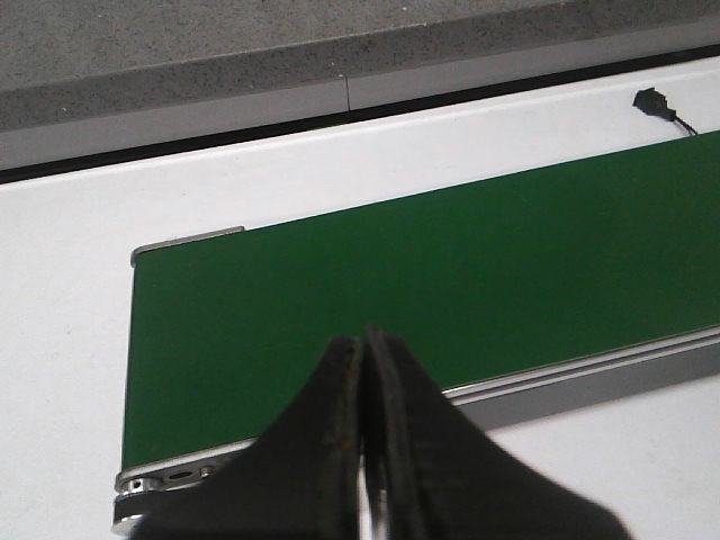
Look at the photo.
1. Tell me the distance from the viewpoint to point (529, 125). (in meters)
0.541
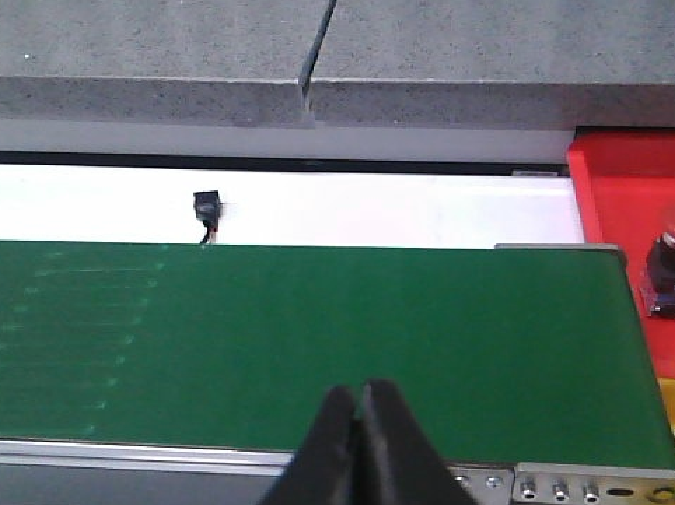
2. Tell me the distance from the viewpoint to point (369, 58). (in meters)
0.571
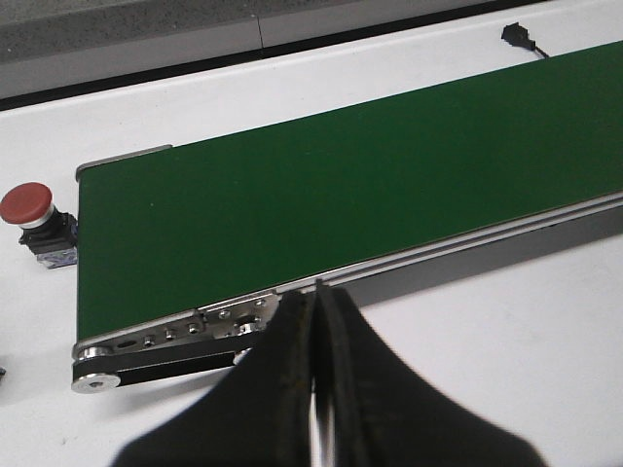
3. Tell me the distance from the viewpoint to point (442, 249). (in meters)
0.337
